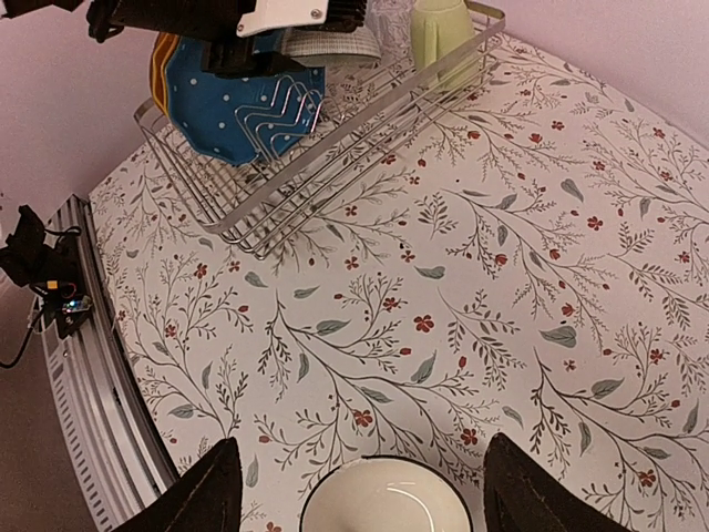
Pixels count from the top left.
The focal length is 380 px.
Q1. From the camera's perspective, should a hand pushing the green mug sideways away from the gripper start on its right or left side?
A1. Left.

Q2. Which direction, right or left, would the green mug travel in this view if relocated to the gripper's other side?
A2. Left.

